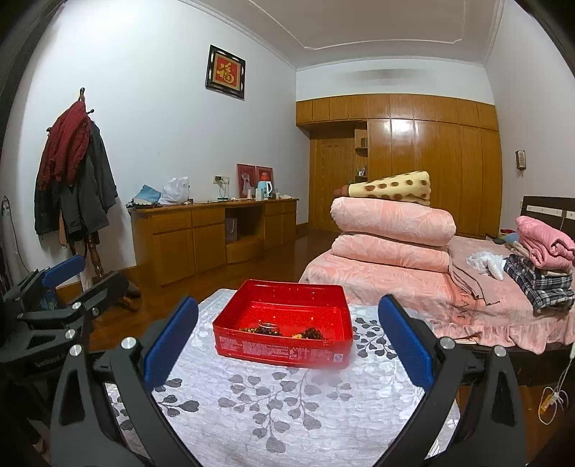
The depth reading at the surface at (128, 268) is 1.61m.
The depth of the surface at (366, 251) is 1.04m.
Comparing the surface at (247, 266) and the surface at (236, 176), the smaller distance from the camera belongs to the surface at (247, 266).
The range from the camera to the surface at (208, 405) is 0.24m.
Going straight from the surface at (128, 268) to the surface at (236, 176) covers 1.69m.
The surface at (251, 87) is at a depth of 2.58m.
